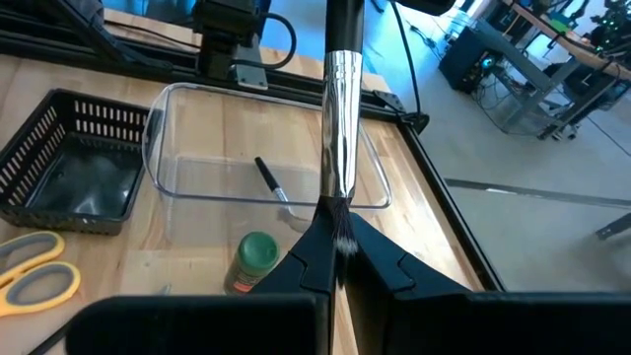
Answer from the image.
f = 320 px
farther from lens, the silver ferrule at (342,60) or the black tray: The black tray.
width of the silver ferrule at (342,60) in scene: 1.2 centimetres.
longest extent of the silver ferrule at (342,60): 4.8 centimetres.
the black tray at (71,158) / the silver ferrule at (342,60) distance: 37.0 centimetres.
